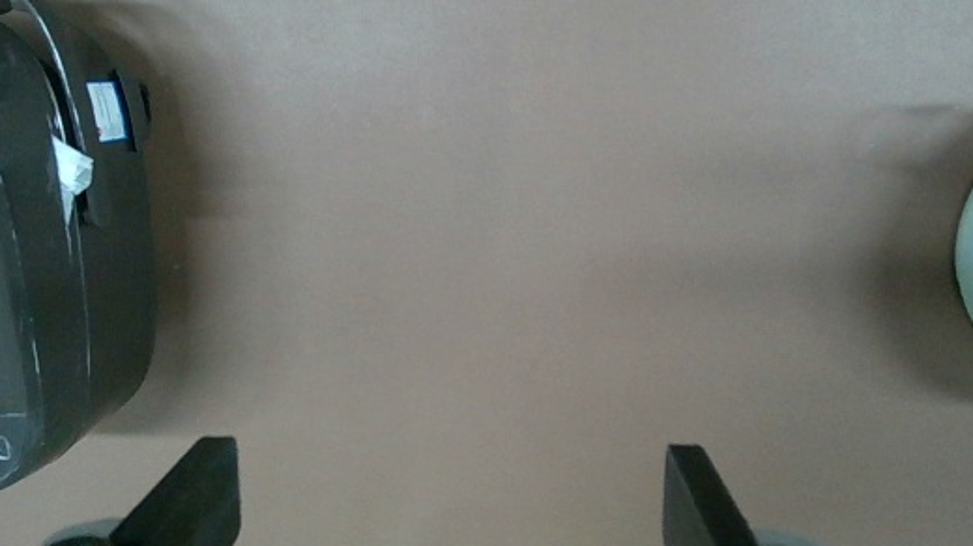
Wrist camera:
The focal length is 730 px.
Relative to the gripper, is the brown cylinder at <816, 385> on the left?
This image doesn't seem to have a brown cylinder in it.
